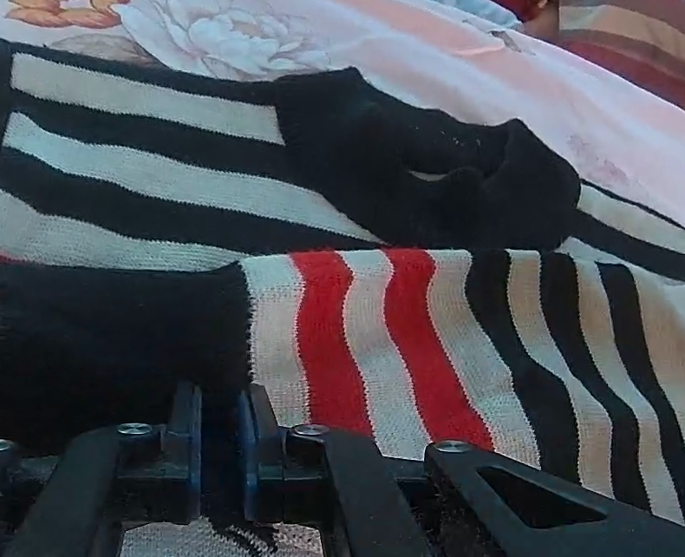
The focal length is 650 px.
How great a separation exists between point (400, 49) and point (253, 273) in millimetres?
209

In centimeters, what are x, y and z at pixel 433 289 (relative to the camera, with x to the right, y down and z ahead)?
(3.2, 0.4, 22.2)

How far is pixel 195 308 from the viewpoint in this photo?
17.3 cm

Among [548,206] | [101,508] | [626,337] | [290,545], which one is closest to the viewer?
[101,508]

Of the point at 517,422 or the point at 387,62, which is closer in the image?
the point at 517,422

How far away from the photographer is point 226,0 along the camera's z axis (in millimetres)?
314

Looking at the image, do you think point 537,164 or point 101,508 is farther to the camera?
point 537,164

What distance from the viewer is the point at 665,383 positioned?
0.249m

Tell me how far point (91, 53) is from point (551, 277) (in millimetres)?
212

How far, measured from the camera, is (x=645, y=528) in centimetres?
7.3

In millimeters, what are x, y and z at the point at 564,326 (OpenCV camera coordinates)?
(88, 19, 245)

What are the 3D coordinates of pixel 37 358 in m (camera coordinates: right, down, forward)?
(-0.072, 0.020, 0.142)

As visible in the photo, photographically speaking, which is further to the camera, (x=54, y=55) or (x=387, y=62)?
(x=387, y=62)

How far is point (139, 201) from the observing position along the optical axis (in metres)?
0.204

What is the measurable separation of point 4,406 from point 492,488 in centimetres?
11.3

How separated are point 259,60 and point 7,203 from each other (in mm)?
153

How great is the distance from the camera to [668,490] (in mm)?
217

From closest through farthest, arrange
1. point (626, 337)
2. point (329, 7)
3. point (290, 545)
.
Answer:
point (290, 545), point (626, 337), point (329, 7)

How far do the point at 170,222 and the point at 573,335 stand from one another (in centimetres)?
15.8

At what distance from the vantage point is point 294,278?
193 millimetres

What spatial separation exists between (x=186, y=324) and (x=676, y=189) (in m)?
0.353

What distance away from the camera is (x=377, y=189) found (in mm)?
255

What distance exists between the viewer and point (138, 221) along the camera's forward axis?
0.649 feet
